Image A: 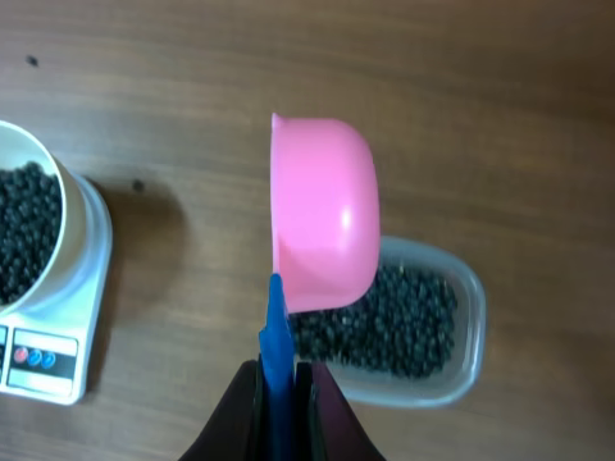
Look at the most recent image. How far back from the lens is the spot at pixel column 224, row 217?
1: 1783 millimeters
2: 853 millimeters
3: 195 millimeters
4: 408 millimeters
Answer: 4
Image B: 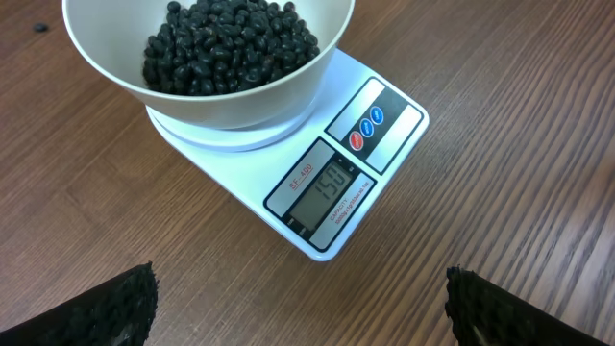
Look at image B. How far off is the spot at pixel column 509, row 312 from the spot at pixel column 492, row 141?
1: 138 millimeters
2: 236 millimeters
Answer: 2
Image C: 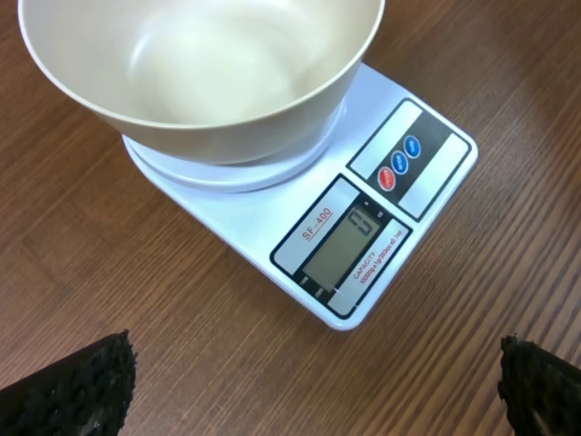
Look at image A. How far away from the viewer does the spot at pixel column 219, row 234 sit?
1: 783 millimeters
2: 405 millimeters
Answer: 2
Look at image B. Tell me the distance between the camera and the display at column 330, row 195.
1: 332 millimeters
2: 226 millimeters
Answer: 2
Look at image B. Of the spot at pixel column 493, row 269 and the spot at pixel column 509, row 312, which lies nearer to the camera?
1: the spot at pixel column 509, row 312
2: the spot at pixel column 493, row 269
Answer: 1
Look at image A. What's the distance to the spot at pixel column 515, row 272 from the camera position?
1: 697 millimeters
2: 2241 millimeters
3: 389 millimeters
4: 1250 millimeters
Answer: 3
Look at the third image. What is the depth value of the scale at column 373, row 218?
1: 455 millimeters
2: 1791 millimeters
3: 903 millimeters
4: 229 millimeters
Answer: 4
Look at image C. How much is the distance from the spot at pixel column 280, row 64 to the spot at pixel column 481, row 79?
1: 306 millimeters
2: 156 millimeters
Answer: 2
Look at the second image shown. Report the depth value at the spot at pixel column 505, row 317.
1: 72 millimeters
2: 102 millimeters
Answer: 1
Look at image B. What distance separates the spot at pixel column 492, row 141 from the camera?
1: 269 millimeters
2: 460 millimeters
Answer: 1
